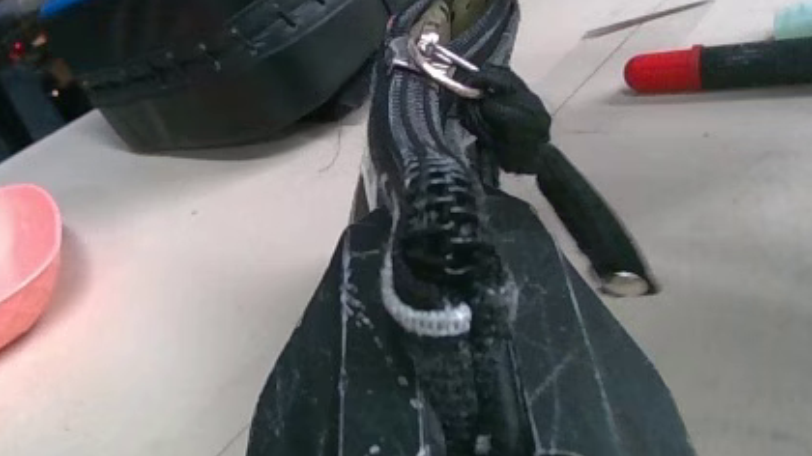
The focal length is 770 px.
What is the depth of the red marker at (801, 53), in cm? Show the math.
Actual span ≈ 1.9 cm
Edge pixels: (800, 37), (803, 84)
Span in pixels = √((803 - 800)² + (84 - 37)²) = 47 px
Depth = focal length · actual span / span in pixels = 770 · 1.9 / 47 = 31.1 cm
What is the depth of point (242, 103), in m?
0.418
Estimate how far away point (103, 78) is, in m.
0.467
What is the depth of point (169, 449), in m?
0.250
